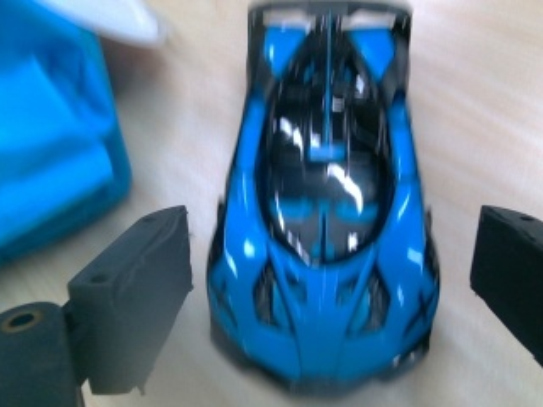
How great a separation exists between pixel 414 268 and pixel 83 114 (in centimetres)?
11.8

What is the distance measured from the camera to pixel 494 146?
0.151 m

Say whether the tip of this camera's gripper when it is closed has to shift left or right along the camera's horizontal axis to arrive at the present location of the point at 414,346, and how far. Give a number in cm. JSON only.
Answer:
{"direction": "right", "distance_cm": 2.4}

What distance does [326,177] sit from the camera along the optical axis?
122 millimetres

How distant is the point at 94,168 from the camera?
11.4cm

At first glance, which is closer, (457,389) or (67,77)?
(457,389)

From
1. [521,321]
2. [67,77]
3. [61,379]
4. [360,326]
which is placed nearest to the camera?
[61,379]

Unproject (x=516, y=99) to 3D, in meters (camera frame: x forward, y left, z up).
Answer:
(0.163, -0.115, 0.049)

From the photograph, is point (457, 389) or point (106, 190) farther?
point (106, 190)

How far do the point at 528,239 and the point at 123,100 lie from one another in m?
0.173

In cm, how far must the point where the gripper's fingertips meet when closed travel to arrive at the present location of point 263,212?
2.0

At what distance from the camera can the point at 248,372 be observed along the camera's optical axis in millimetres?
114

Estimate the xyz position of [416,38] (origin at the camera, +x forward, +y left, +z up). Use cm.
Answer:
(19.0, -7.7, 8.8)

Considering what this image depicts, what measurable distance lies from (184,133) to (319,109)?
66 mm

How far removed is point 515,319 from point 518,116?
4.83 inches

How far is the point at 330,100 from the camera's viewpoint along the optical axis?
0.133 metres

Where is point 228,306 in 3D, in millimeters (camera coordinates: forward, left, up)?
(108, 12, -30)

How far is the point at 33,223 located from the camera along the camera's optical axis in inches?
4.44

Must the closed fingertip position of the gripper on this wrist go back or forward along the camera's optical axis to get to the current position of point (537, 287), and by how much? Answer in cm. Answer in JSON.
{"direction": "back", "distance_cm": 4.4}

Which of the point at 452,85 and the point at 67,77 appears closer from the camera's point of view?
the point at 67,77

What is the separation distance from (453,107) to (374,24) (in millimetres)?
55

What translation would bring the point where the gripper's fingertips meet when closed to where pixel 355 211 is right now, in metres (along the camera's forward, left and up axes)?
(0.004, -0.010, 0.004)

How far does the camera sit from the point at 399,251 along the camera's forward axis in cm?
10.4

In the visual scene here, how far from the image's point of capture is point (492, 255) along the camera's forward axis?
0.261ft

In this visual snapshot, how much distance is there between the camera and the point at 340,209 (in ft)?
0.381

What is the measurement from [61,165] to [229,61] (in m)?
0.105

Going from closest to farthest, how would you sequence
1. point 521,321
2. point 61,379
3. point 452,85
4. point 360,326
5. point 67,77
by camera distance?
1. point 61,379
2. point 521,321
3. point 360,326
4. point 67,77
5. point 452,85
